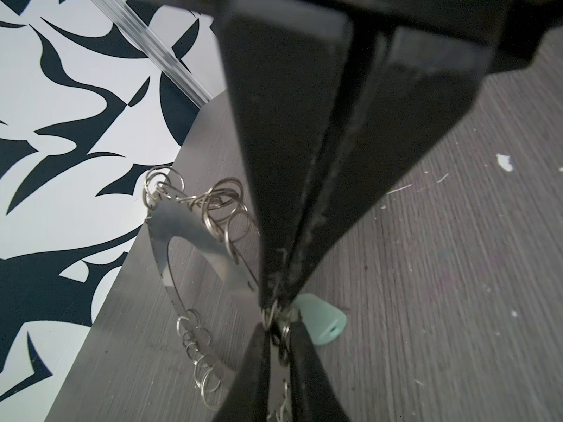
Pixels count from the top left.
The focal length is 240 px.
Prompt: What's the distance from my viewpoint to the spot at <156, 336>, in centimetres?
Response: 25.3 cm

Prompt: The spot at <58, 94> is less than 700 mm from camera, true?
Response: Yes

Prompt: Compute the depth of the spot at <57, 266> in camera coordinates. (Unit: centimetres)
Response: 36.6 cm

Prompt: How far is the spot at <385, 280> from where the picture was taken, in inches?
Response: 5.8 in

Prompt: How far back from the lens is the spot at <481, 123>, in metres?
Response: 0.156 m

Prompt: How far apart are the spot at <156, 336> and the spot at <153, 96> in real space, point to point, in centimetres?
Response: 50.8 cm

